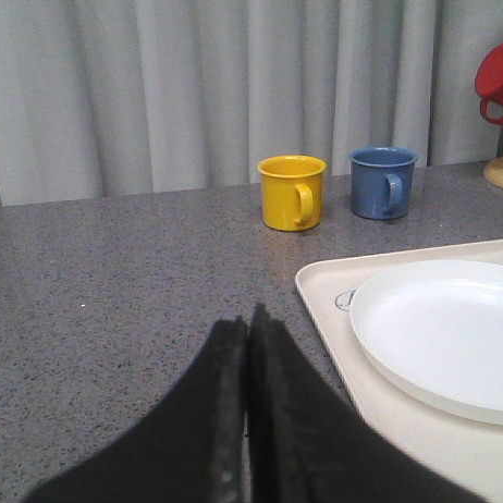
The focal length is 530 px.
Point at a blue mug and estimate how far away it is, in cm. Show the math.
Location: (382, 169)
Opposite edges: (352, 183), (411, 183)
Span in the image = 411 - 352 = 59 px
Actual span ≈ 6.5 cm
Distance from the camera = focal length * actual span / span in the image = 530 * 6.5 / 59 = 58.4 cm
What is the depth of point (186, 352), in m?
0.397
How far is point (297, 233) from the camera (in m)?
0.587
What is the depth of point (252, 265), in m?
0.524
